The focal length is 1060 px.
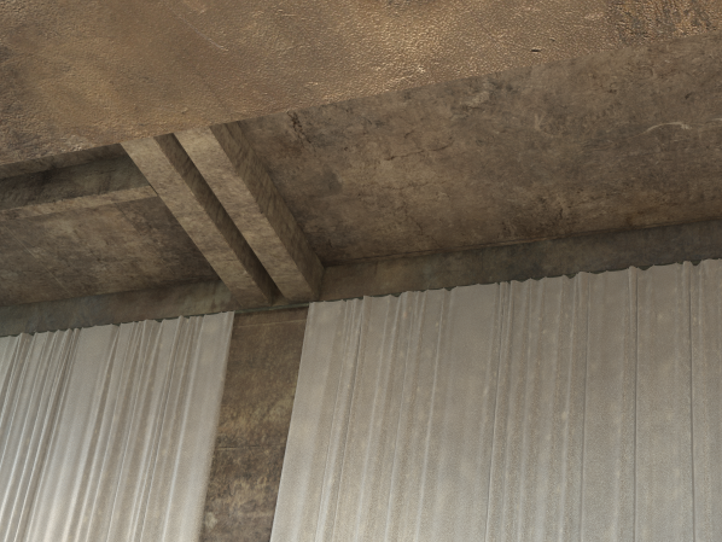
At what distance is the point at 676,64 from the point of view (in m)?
11.1

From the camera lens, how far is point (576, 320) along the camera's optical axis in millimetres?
12485

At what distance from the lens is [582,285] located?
12.7m

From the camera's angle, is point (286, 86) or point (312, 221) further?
point (312, 221)

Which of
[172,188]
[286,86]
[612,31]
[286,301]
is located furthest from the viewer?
[286,301]

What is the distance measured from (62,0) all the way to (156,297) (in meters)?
11.6

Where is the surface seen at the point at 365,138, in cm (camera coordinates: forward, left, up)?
(1237, -4, 145)

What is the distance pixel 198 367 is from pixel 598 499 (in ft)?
18.3

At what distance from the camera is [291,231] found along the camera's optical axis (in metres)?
13.5

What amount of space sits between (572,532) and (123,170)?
667 cm

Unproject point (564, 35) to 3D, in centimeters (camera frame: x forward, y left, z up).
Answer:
(369, -65, 74)

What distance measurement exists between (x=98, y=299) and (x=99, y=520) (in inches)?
148

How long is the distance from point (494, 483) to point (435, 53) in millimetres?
8361

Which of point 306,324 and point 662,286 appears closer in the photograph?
point 662,286

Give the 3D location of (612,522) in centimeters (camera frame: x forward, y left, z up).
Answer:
(1086, -261, -258)

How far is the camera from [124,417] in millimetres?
13927

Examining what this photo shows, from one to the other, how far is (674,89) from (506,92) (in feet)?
5.43

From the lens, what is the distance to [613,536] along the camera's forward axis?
10.8 metres

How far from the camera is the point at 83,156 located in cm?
1313

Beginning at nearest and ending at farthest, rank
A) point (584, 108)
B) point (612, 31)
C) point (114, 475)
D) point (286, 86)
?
point (612, 31) → point (286, 86) → point (584, 108) → point (114, 475)

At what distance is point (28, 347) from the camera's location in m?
15.3

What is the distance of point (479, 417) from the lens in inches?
477
